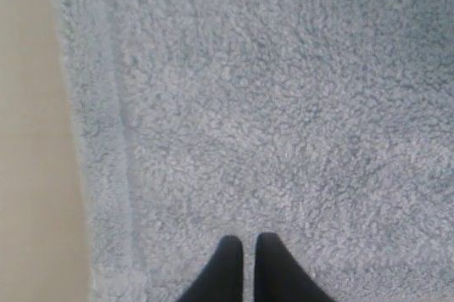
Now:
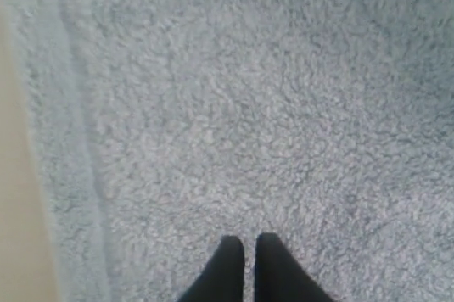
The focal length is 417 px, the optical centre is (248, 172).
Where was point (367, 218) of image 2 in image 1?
[368, 158]
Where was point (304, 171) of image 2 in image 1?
[312, 111]
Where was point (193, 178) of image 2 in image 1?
[211, 112]
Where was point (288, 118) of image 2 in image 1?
[301, 59]
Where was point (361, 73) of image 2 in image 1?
[372, 18]
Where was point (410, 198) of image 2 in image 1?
[409, 141]
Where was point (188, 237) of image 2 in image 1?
[204, 167]
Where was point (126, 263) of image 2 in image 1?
[146, 188]
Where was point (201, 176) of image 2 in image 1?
[218, 110]
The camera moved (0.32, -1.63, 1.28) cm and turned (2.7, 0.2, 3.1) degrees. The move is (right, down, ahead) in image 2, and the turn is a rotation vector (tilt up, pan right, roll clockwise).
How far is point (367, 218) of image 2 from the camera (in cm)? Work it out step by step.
In image 1: (368, 158)
Lens distortion: small
Corrected for the turn = (368, 158) rotated by (-2.7, -0.2, -3.1) degrees = (366, 171)
Parallax in y = 171 - 218 = -47 px
Pixels from centre = 171 - 172 = -1 px
Depth = (focal length * move down - pixels from centre * move ahead) / parallax = (417 * (-1.63) - (-1) * 1.28) / (-47) = (-679.71 - (-1.28)) / (-47) = -678.43 / (-47) = 14.4 cm
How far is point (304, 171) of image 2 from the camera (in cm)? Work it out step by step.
In image 1: (312, 111)
Lens distortion: small
Corrected for the turn = (312, 111) rotated by (-2.7, -0.2, -3.1) degrees = (307, 128)
Parallax in y = 128 - 171 = -43 px
Pixels from centre = 128 - 172 = -44 px
Depth = (focal length * move down - pixels from centre * move ahead) / parallax = (417 * (-1.63) - (-44) * 1.28) / (-43) = (-679.71 - (-56.32)) / (-43) = -623.39 / (-43) = 14.5 cm
